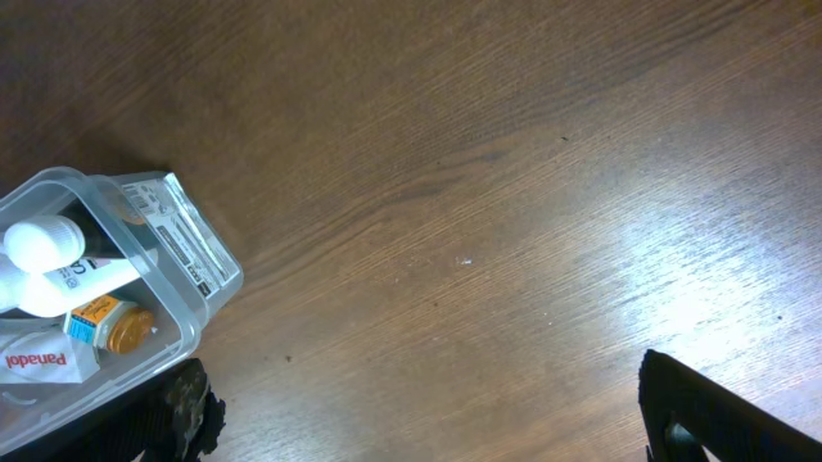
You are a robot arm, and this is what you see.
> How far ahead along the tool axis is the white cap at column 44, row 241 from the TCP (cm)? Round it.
13 cm
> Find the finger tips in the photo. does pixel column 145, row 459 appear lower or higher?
Lower
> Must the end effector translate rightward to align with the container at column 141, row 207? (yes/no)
No
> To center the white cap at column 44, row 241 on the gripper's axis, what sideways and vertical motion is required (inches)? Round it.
Left: 8 in; down: 1 in
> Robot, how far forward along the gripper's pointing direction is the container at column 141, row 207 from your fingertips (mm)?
174 mm
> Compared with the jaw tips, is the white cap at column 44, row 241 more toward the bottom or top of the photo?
Top
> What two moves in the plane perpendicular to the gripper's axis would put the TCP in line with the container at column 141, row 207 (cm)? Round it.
Left: 17 cm; down: 3 cm
